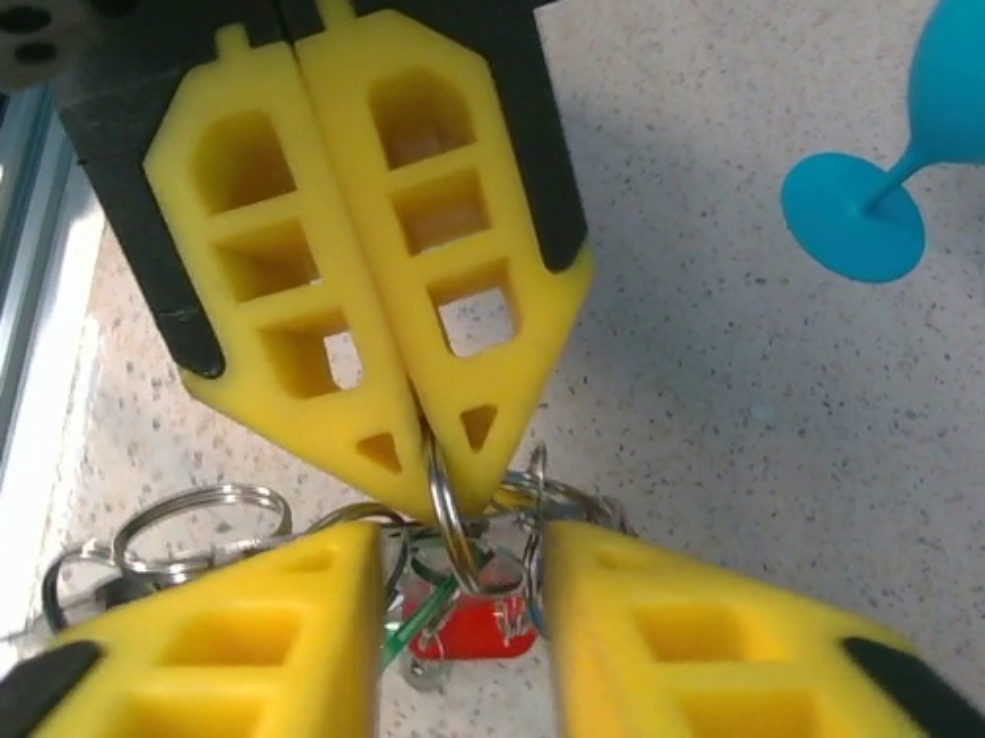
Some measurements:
How far ahead of the fingertips, in the direction they point, is the blue goblet at pixel [958, 92] in m? Round it.

Around 0.21 metres forward.

Check the wrist cam and decide if the hand goes up or down to aim at the blue goblet at pixel [958, 92].

Up, in the camera frame.

Sideways distance, fingertips to the blue goblet at pixel [958, 92] in m? Round it.

I'd say 0.18 metres to the right.

